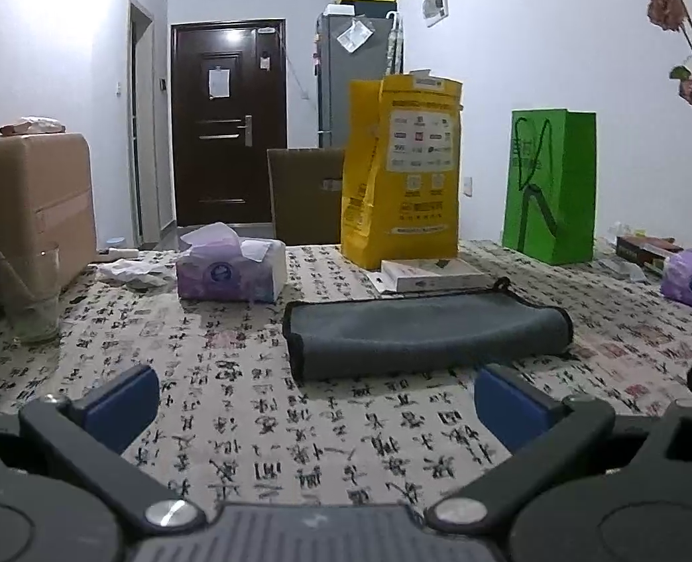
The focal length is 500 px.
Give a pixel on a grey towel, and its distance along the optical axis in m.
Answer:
(427, 337), 0.489 m

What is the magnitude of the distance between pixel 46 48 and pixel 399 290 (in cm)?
296.4

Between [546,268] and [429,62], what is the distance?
223.7cm

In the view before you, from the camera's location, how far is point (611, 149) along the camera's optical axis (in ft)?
3.884

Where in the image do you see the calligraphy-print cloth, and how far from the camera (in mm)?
[254, 402], 410 mm

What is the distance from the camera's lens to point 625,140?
3.663ft

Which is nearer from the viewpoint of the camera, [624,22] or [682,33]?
[682,33]

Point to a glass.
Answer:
(30,297)

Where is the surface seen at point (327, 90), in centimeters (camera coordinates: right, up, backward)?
(-11.8, 131.8, -325.9)

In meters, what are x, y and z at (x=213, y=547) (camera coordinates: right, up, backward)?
(-0.016, -0.033, -0.053)

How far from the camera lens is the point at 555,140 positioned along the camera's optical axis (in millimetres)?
787

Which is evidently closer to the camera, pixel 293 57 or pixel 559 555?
pixel 559 555

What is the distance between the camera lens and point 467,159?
2260 mm

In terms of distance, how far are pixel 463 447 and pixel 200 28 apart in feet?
16.873

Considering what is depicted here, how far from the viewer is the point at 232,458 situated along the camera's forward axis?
0.334 meters

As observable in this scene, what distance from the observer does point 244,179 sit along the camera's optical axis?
4863 mm

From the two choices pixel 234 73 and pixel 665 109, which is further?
pixel 234 73

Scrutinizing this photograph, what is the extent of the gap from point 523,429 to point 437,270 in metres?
0.606

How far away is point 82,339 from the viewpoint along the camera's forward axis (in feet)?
1.651

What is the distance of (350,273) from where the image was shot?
30.84 inches
